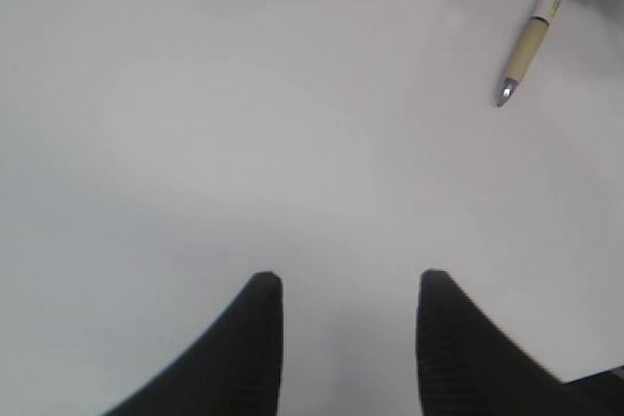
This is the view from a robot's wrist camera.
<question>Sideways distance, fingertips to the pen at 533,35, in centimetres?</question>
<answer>Compared with the fingertips, the pen at 533,35 sits off to the side by 10.6 centimetres to the right.</answer>
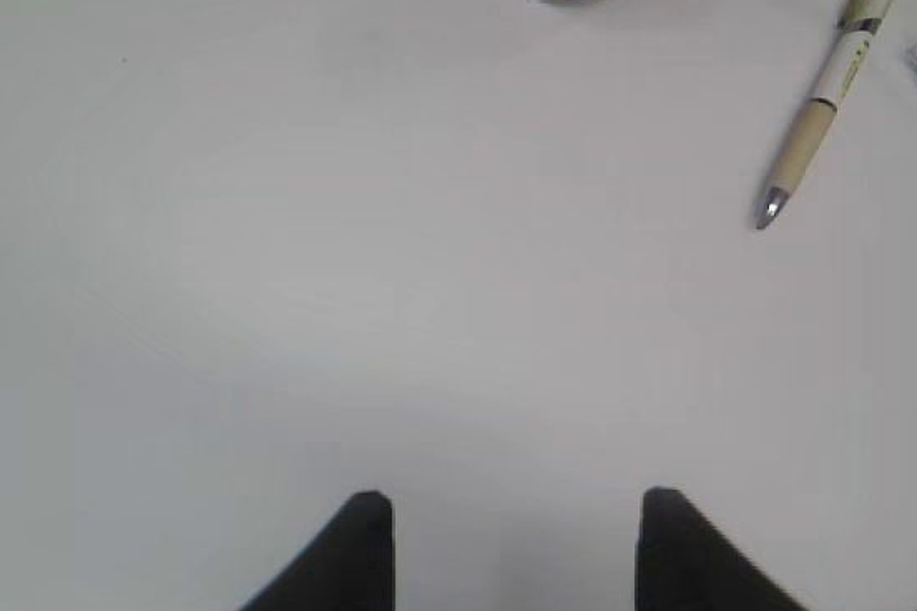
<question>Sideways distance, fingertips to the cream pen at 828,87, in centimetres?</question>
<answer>Compared with the fingertips, the cream pen at 828,87 sits off to the side by 12.5 centimetres to the right.</answer>
